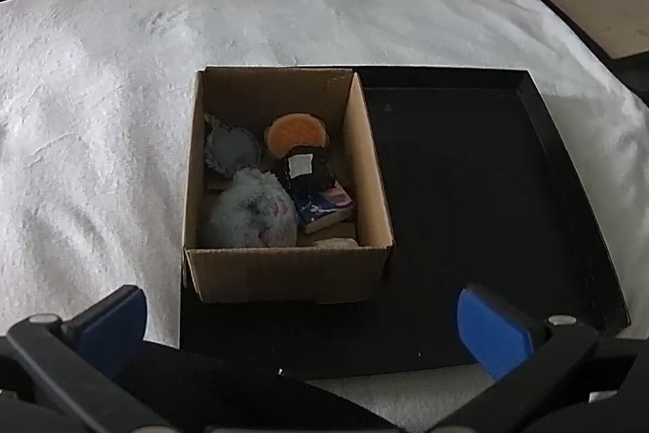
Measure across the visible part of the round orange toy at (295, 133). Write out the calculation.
Real size ≈ 5.7 cm
Opposite edges: (265, 142), (324, 125)
Apparent size = √((324 − 265)² + (142 − 125)²) = 61 px
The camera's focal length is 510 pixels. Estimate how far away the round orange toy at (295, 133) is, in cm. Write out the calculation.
Distance from the camera = focal length × real size / apparent size = 510 × 5.7 / 61 = 47.7 cm
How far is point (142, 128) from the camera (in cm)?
52.4
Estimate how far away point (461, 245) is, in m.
0.444
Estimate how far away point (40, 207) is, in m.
0.448
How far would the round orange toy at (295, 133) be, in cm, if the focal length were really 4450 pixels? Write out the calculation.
Distance from the camera = focal length × real size / apparent size = 4450 × 5.7 / 61 = 415.8 cm
